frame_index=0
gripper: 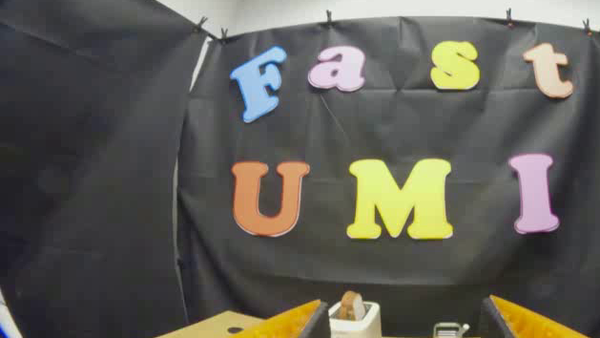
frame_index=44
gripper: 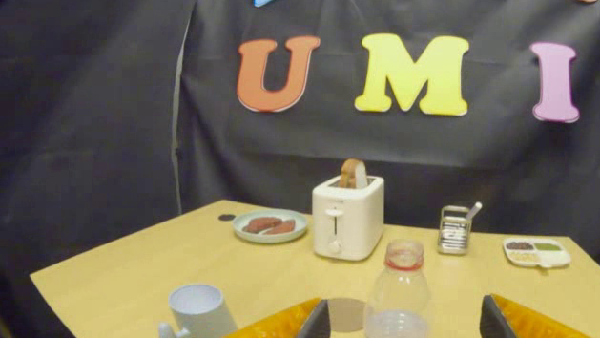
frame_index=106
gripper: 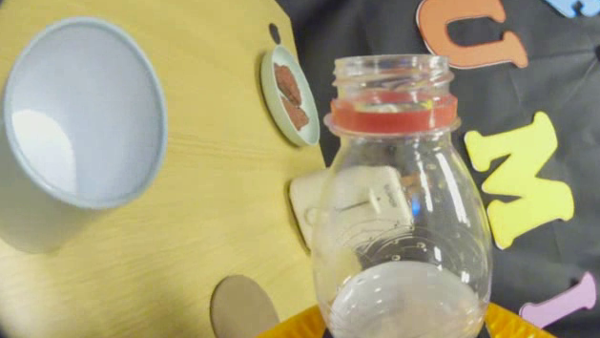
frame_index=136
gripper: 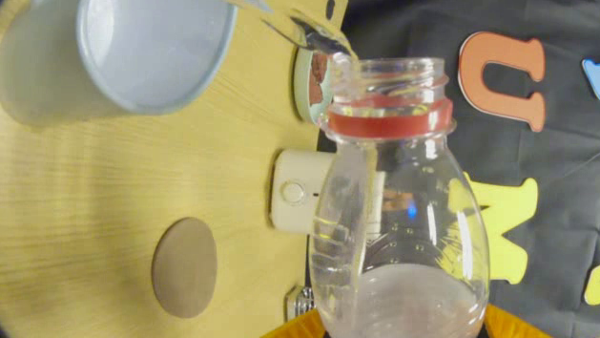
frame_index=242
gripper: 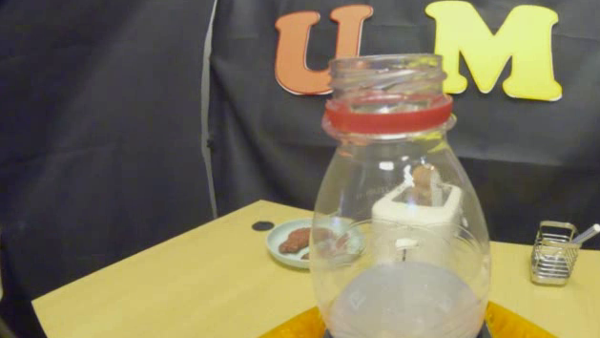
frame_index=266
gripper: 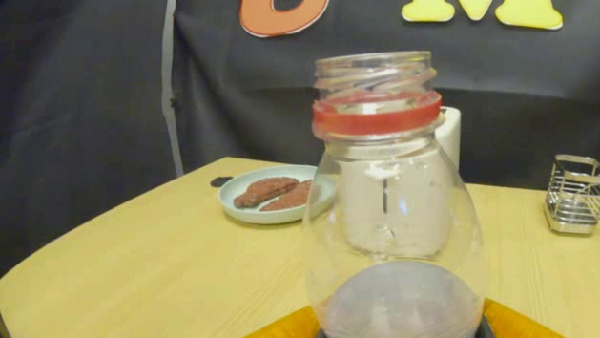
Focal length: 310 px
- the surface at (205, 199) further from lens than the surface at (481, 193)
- Yes.
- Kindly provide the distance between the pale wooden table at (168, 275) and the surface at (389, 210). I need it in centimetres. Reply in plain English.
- 36.2 cm
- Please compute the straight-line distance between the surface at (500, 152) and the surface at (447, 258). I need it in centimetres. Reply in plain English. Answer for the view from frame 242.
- Just about 66.4 cm.
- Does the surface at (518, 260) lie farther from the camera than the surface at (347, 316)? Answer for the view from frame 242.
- Yes.
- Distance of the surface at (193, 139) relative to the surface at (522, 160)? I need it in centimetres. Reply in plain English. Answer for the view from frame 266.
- Estimated: 94.7 cm.
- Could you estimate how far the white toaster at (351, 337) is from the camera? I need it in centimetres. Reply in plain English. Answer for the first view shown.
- Estimated at 58.5 cm.
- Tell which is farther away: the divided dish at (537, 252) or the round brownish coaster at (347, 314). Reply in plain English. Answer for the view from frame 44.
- It's the divided dish.
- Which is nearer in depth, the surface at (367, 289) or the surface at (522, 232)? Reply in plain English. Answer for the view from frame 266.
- It's the surface at (367, 289).
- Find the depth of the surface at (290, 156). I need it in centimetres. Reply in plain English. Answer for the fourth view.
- The camera is 45.7 cm from the surface at (290, 156).
